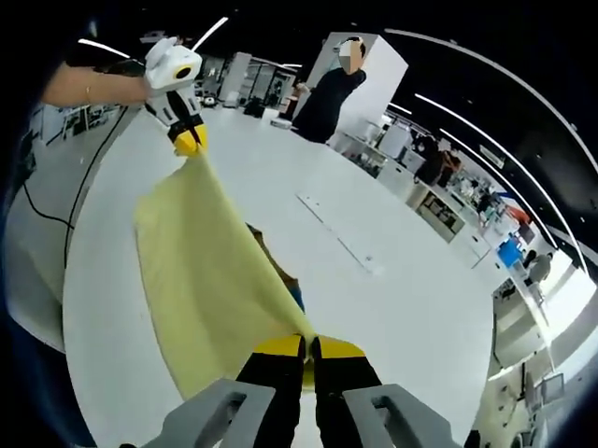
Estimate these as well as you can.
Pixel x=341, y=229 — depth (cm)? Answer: Around 48.6 centimetres.
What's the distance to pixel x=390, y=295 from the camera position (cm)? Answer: 37.2 centimetres from the camera.
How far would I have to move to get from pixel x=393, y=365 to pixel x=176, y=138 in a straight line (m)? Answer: Just about 0.473 metres.
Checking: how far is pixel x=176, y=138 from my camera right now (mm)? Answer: Maybe 201 millimetres.
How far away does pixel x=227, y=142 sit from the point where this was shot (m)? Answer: Looks like 0.671 metres.
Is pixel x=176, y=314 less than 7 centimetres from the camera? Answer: No
